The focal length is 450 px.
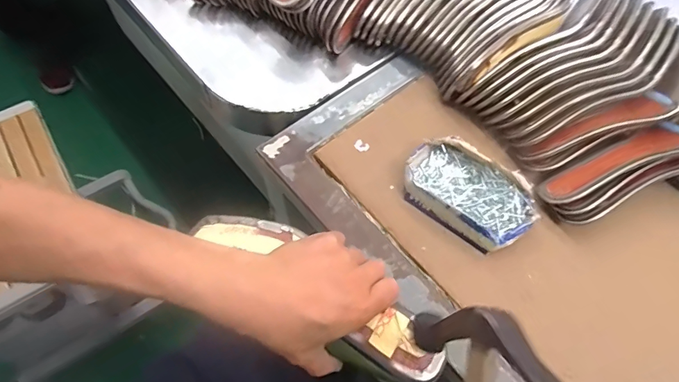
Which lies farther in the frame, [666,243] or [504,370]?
[666,243]

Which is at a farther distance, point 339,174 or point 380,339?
point 339,174

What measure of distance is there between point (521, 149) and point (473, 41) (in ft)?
0.44

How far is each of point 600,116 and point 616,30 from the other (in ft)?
0.34

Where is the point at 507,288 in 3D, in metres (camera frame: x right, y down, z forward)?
(0.161, 0.093, 0.421)

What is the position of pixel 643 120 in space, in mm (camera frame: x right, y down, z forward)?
(307, -71, 439)

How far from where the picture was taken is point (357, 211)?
0.45 m

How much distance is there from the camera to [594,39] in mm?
470

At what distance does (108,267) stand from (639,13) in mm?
566

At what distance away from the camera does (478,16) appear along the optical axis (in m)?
0.50

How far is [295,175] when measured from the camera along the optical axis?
47.4 cm

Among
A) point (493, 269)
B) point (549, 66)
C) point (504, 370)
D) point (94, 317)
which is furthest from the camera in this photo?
point (94, 317)

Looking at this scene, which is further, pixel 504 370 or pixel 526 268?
pixel 526 268

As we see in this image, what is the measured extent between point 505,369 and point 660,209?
23.7 cm

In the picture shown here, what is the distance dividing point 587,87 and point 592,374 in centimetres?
28.3

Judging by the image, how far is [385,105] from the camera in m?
0.52

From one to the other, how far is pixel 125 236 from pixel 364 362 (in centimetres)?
19.8

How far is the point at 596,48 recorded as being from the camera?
0.47 metres

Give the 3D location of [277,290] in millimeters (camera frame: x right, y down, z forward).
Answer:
(-42, 67, 303)

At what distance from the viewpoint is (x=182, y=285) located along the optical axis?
28.4 cm

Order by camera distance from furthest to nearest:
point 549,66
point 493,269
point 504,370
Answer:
point 549,66
point 493,269
point 504,370

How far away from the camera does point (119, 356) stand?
3.450 feet

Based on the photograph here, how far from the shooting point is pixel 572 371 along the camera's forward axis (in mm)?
385
